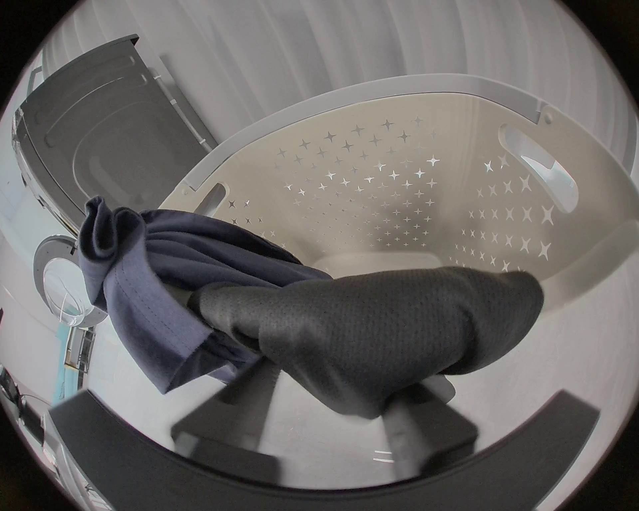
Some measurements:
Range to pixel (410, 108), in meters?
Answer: 0.161 meters
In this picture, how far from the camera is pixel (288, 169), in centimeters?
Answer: 27.2 centimeters
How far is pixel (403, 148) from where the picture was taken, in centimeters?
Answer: 20.8 centimeters
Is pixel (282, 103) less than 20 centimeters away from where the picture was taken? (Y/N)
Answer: N
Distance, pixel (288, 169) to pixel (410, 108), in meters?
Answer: 0.204 meters
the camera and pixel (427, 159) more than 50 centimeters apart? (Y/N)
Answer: N
